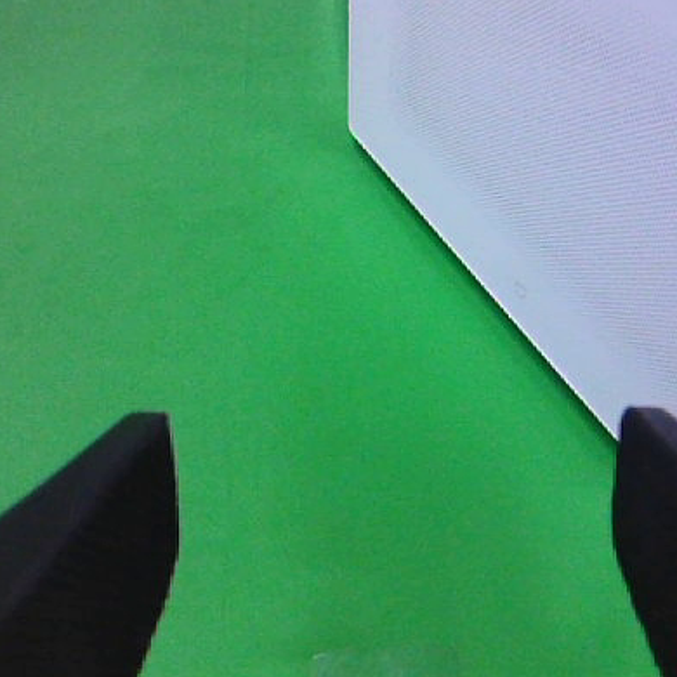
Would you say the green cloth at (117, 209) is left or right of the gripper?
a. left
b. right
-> a. left
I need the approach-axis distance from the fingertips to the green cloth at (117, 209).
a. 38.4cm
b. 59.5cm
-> a. 38.4cm
